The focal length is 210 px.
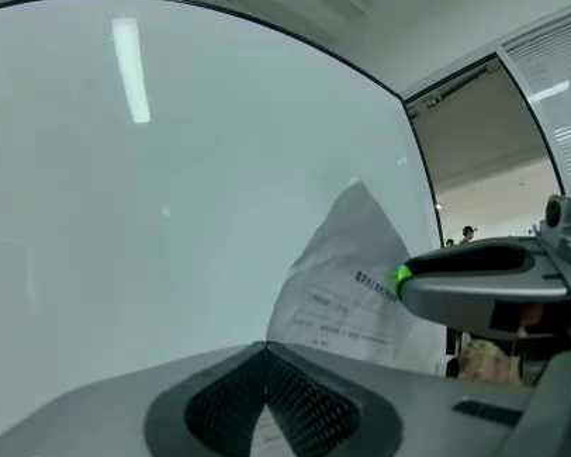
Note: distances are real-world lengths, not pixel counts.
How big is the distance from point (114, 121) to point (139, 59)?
8.8 cm

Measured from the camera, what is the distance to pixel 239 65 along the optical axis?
0.754 ft

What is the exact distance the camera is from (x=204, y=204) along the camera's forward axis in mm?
177

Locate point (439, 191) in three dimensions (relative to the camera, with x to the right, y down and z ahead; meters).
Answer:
(2.170, -0.520, 2.681)

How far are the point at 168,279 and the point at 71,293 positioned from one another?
77 mm

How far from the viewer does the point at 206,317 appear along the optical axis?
16.1 centimetres

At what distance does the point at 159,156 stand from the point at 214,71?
134mm

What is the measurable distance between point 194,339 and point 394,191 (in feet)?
1.22

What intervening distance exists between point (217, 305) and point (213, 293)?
0.46 inches

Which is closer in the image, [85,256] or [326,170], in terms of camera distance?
[85,256]

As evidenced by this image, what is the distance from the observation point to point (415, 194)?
404mm

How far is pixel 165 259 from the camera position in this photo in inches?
5.96

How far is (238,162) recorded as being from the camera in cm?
20.3

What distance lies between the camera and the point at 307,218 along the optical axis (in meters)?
0.24

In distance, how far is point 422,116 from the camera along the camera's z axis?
9.037 ft

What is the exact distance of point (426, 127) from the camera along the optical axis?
272.3 cm

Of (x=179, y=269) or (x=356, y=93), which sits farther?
(x=356, y=93)

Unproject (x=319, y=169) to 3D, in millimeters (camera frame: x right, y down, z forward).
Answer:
(44, -75, 264)

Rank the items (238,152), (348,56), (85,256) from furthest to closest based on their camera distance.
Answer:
(348,56)
(238,152)
(85,256)

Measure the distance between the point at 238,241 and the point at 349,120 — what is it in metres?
0.28

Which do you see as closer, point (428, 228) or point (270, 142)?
point (270, 142)

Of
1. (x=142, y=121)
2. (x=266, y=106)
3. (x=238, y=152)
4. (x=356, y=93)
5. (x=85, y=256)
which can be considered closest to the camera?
(x=85, y=256)

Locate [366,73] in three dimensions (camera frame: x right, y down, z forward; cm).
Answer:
(19.0, -35.0, 41.6)
